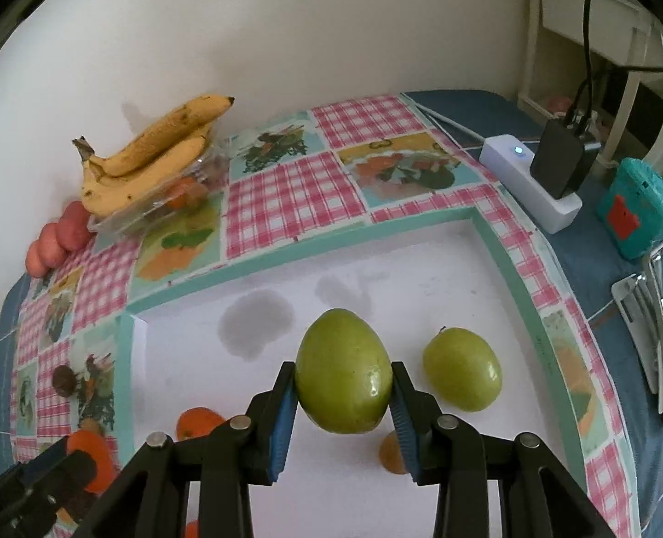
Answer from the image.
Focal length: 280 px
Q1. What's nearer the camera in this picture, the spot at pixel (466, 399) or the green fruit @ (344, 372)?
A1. the green fruit @ (344, 372)

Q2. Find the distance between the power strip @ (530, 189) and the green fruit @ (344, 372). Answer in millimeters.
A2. 238 mm

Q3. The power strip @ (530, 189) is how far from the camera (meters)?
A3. 0.205 m

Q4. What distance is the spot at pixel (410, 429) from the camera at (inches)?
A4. 3.0 in

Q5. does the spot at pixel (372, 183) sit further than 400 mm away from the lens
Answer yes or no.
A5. no

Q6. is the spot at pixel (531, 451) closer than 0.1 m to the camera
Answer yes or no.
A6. yes

